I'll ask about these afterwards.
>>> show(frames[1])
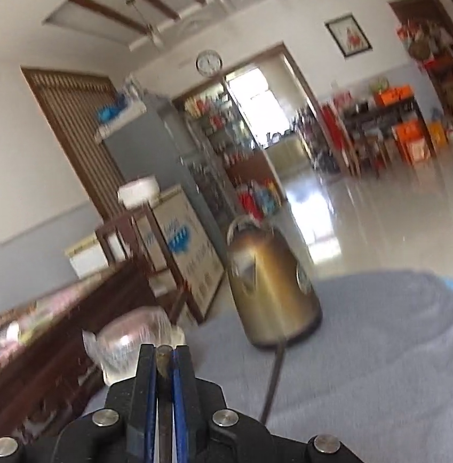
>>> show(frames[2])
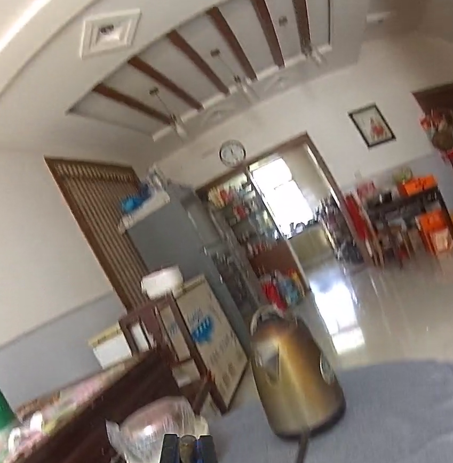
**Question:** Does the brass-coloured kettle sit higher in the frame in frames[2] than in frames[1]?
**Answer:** no

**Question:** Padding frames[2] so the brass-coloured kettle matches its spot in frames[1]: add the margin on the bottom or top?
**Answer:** bottom

